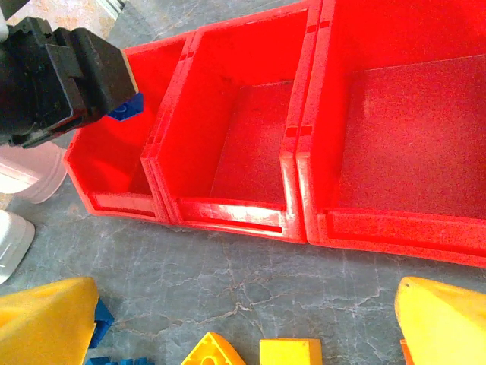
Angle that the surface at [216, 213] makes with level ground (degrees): 54 degrees
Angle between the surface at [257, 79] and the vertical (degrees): 1 degree
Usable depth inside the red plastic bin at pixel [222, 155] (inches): 3.0 inches
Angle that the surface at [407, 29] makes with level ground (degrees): 88 degrees
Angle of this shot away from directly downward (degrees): 37 degrees
